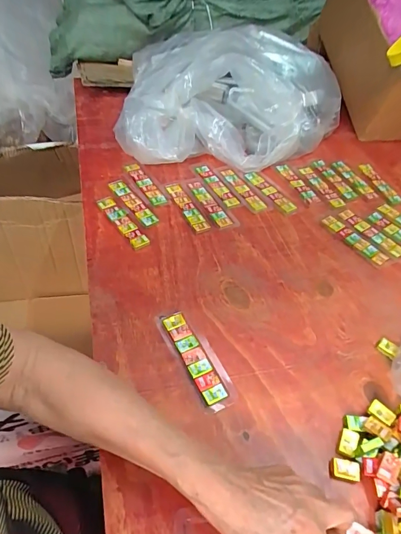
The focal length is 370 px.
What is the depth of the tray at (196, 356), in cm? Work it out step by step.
Edge pixels: (169, 314), (226, 407)
Actual size ≈ 12.9 cm
Apparent size = √((226 − 169)² + (407 − 314)²) = 109 px
Distance = focal length × actual size / apparent size = 370 × 12.9 / 109 = 43.8 cm
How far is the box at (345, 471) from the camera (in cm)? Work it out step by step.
Edge pixels: (329, 467), (360, 473)
Actual size ≈ 3.2 cm
Apparent size = √((360 − 329)² + (473 − 467)²) = 32 px
Distance = focal length × actual size / apparent size = 370 × 3.2 / 32 = 37.0 cm
